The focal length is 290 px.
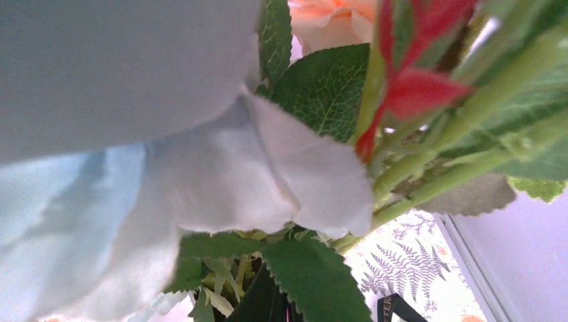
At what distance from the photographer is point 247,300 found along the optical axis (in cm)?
6.1

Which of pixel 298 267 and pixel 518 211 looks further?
pixel 518 211

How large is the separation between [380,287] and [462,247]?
0.578 ft

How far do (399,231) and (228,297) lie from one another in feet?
1.429

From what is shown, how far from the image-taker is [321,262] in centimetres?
7.7

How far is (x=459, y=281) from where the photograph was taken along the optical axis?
44.7 centimetres

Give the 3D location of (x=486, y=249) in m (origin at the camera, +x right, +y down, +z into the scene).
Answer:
(0.341, 0.146, 0.482)

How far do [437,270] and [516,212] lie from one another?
0.480 ft

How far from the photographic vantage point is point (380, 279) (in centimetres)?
44.2

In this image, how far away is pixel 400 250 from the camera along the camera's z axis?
478mm

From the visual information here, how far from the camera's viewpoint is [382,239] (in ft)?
1.607

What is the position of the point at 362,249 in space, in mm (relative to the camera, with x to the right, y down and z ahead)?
(128, 143, 475)

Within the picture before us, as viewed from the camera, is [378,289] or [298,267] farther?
[378,289]

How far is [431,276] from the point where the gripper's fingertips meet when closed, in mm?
445

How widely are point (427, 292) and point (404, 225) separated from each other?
117 mm

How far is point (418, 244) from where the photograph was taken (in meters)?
0.487

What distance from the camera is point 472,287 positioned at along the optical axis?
1.454 ft

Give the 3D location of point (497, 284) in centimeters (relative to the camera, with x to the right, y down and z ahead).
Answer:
(33.2, 18.9, 44.5)

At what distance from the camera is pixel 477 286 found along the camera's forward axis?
1.456 ft

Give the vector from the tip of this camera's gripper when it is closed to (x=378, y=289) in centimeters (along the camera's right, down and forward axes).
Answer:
(13.9, 15.5, 33.6)

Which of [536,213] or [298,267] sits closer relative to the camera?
[298,267]

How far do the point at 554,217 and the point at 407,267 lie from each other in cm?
20.3

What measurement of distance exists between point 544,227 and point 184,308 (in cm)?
50.6

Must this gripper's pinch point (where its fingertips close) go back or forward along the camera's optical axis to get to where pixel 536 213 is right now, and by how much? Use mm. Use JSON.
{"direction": "forward", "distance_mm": 306}
